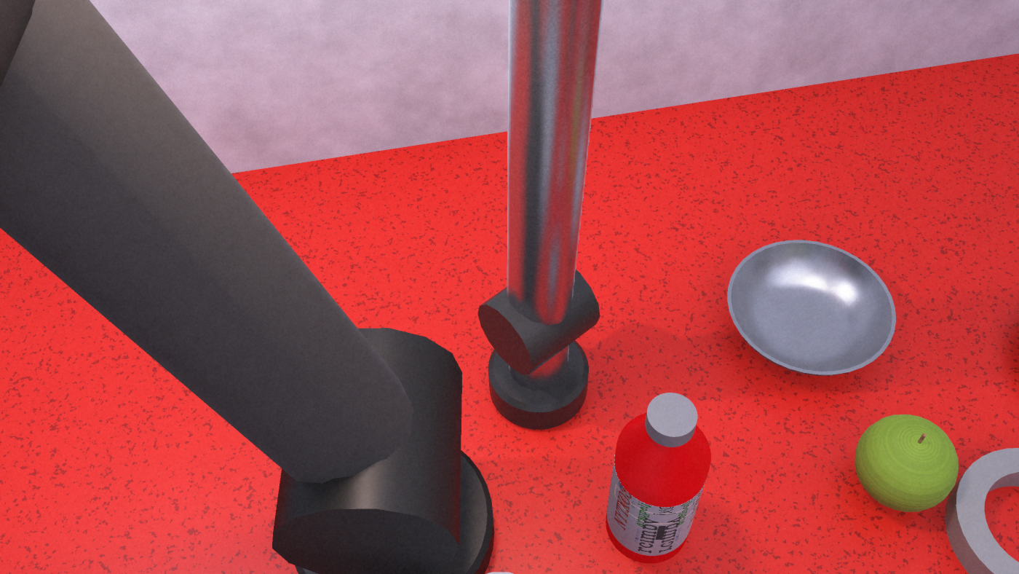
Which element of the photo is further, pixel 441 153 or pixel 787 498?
pixel 441 153

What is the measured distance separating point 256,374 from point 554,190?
0.648 ft

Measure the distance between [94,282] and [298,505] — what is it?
199 mm

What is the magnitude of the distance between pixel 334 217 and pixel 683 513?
0.431 meters

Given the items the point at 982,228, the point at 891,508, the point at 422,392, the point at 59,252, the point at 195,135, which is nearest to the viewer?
the point at 59,252

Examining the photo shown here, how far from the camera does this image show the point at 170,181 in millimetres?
385

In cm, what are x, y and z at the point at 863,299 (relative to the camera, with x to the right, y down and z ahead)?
(29.2, 1.1, 81.1)

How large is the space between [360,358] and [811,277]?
1.511 ft

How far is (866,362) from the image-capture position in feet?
2.478

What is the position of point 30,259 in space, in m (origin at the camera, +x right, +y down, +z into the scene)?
(-0.426, -0.024, 0.874)

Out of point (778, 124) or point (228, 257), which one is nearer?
point (228, 257)

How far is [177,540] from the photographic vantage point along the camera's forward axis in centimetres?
71.5

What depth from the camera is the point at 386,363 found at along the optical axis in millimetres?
587

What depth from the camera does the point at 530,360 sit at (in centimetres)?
67.3

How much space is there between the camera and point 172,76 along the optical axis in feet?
2.726

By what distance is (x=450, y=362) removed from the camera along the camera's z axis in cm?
62.0

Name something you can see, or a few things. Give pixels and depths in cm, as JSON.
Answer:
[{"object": "bowl", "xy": [811, 307], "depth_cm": 82.2}]

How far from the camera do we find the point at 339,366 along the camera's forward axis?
0.498 m
